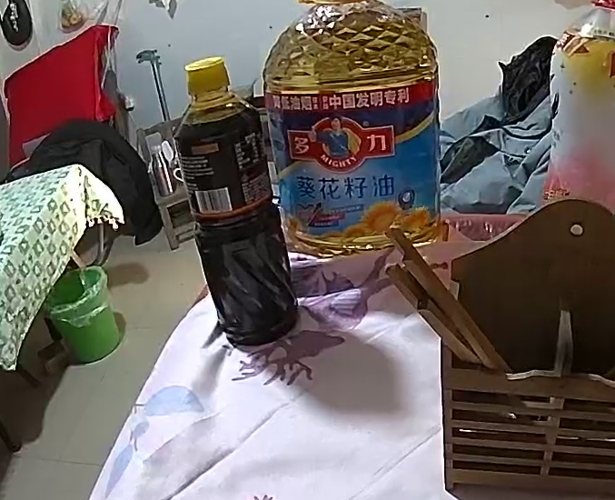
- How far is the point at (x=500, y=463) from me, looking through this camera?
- Around 13.1 inches.
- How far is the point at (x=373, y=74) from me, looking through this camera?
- Around 18.9 inches.
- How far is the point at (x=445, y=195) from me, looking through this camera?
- Around 43.7 inches.
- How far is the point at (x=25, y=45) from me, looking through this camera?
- Around 102.5 inches.
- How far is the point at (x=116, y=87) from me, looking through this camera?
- Around 106.6 inches.
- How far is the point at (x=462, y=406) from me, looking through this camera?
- Around 12.4 inches.
